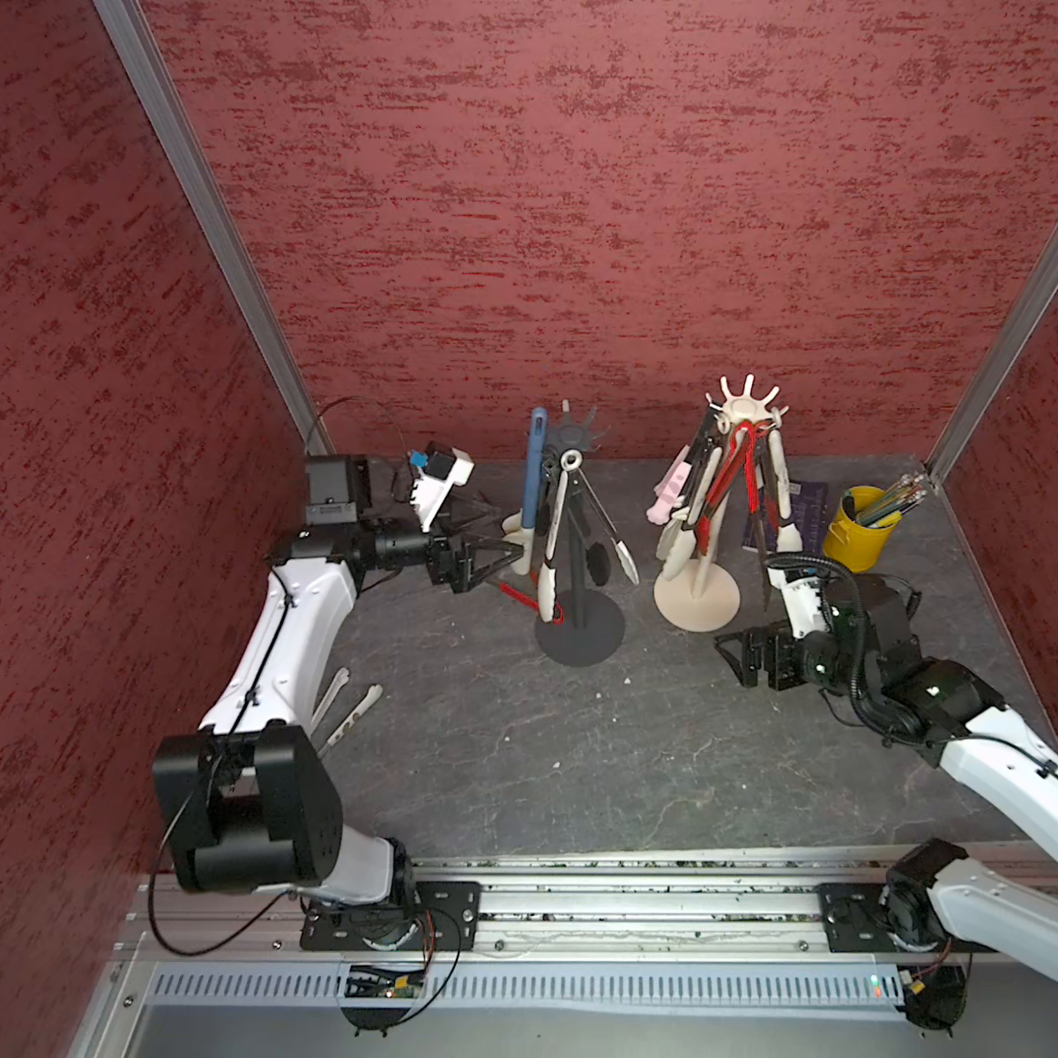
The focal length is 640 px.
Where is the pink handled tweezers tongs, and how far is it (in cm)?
(668, 494), 80.0 cm
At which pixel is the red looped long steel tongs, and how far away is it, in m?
(756, 433), 0.723 m
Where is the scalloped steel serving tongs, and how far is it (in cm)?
(678, 537), 82.2 cm
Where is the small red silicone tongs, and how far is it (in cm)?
(748, 429), 70.4 cm
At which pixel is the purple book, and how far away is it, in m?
(810, 504), 1.160 m
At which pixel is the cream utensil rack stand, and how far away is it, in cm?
(696, 597), 103.8 cm
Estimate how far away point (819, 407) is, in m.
1.156
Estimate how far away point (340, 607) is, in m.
0.570
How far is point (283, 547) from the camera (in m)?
0.586
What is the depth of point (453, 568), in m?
0.691
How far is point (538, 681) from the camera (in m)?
0.951
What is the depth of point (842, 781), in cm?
86.2
